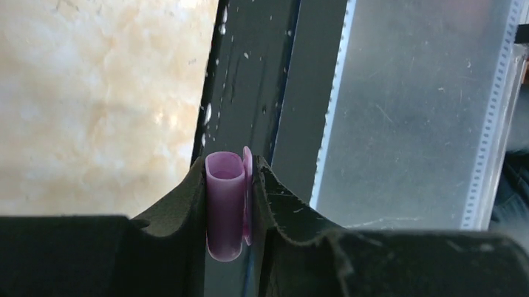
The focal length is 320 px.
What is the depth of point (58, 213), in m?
0.178
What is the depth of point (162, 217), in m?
0.079
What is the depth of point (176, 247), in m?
0.061
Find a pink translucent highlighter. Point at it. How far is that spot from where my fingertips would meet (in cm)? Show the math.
Where the fingertips would meet: at (232, 164), depth ≈ 14.9 cm
Pink translucent highlighter: at (228, 170), depth ≈ 11.8 cm
Forward = object depth - fingertip depth = 11.8 - 14.9 = -3.1 cm
Right of the fingertips ≈ -0.2 cm
Down from the fingertips ≈ -0.2 cm
Total distance = sqrt(forward^2 + right^2 + down^2) = sqrt((-3.1)^2 + (-0.2)^2 + (-0.2)^2) = 3.1 cm
